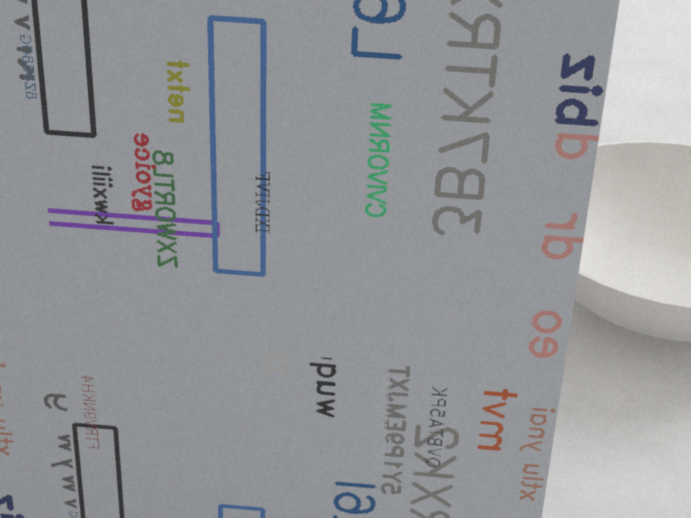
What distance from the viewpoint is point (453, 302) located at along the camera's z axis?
0.41 metres

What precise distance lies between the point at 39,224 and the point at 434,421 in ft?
0.46

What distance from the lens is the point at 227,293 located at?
16.44 inches

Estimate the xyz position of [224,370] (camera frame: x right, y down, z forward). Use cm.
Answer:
(-3.9, 3.6, 43.4)

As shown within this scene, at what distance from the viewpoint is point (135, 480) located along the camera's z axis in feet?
1.52

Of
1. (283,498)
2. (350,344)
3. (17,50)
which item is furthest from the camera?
(283,498)

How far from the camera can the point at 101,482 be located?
0.46 m

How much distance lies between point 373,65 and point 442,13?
24 mm

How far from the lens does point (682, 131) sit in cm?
89.1

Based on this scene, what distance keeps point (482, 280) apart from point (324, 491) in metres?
0.10

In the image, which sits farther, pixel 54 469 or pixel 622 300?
pixel 622 300

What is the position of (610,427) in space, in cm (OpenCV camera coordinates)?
(12.3, 7.9, 62.6)

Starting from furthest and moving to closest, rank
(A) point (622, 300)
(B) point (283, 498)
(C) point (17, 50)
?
(A) point (622, 300)
(B) point (283, 498)
(C) point (17, 50)

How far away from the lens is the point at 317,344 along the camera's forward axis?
425 millimetres

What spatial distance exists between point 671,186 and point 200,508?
0.41m

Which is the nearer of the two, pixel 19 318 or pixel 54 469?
pixel 19 318

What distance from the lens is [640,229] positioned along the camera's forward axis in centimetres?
76.3

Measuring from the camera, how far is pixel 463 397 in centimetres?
43.1

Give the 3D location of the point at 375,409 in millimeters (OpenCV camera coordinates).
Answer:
(10, 49, 437)

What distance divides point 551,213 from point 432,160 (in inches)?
1.52

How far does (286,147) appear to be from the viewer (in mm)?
389

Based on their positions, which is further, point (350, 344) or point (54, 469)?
point (54, 469)
